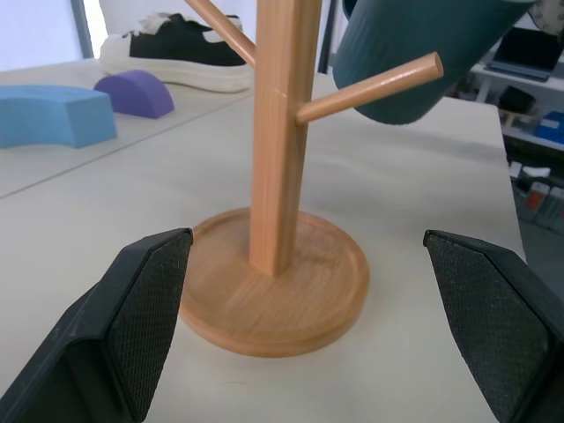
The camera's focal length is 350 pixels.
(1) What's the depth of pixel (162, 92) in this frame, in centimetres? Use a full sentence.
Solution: From where the picture was taken, pixel (162, 92) is about 46.4 cm away.
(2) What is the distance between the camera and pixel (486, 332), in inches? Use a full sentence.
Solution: Pixel (486, 332) lies at roughly 2.8 in from the camera.
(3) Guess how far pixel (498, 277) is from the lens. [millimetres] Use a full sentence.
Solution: The camera sees pixel (498, 277) at a depth of 69 mm.
